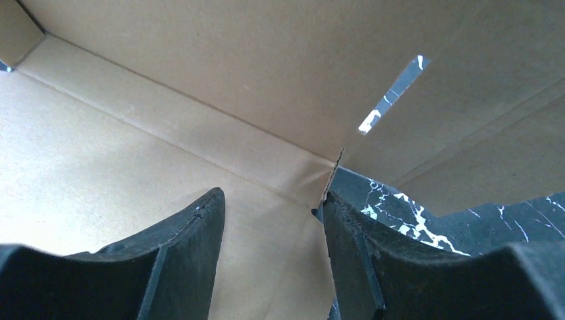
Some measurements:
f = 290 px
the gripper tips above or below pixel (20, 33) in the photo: below
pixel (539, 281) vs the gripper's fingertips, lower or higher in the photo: lower
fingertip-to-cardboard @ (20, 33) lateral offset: left 147 mm
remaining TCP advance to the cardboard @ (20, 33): 82 mm
